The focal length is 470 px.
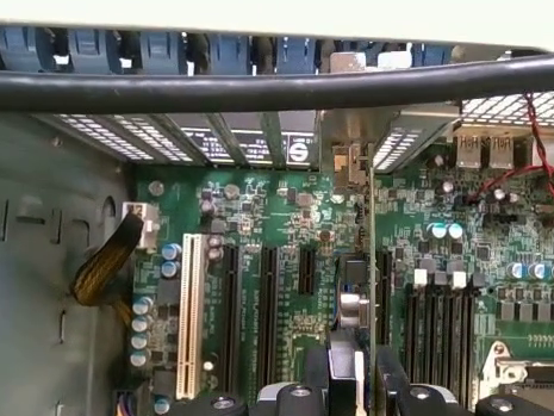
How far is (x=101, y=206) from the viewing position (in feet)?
0.791

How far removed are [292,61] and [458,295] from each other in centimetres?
16.4

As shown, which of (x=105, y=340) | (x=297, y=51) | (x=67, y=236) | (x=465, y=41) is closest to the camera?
(x=465, y=41)

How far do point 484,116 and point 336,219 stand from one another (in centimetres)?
9.3

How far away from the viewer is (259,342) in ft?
0.822

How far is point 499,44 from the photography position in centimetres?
11.1

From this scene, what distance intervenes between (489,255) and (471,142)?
0.064m

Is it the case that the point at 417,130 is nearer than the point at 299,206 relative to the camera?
Yes

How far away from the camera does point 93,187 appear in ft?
0.760

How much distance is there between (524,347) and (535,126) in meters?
0.152

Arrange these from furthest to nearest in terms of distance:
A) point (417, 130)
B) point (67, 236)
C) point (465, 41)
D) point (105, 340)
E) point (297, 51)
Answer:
1. point (105, 340)
2. point (67, 236)
3. point (417, 130)
4. point (297, 51)
5. point (465, 41)

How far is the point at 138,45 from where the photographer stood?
5.95 inches

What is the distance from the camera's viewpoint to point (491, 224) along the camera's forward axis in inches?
10.02

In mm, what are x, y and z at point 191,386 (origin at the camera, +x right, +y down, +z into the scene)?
(-45, 93, 243)

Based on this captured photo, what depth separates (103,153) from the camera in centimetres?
24.0

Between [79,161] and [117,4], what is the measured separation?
0.386ft

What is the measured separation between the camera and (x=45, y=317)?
19.3cm

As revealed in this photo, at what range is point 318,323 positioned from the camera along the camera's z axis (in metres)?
0.254

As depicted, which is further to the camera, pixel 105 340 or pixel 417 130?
pixel 105 340

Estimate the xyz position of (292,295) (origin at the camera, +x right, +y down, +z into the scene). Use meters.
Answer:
(0.009, 0.048, 0.257)

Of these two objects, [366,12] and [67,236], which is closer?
[366,12]

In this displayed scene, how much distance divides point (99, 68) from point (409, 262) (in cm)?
18.1

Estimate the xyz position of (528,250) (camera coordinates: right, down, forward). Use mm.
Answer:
(142, 24, 252)
